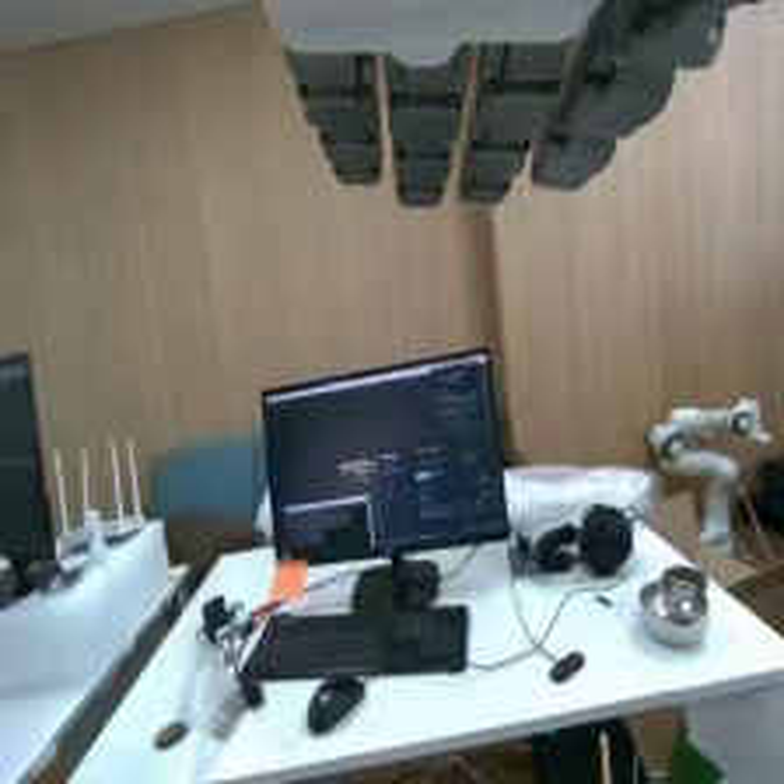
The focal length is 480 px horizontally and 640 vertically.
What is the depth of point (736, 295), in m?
2.758
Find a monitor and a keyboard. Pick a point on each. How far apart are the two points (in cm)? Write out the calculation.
Monitor: pixel (397, 460), depth ~ 109.0 cm
Keyboard: pixel (428, 642), depth ~ 91.6 cm
Difference in the image plane ~ 25.2 cm
Depth difference = 109.0 - 91.6 = 17.4 cm
Total distance = sqrt(difference in the image plane**2 + depth difference**2) = sqrt(25.2**2 + 17.4**2) = 30.6 cm
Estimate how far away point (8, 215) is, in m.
2.696
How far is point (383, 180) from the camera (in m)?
2.658
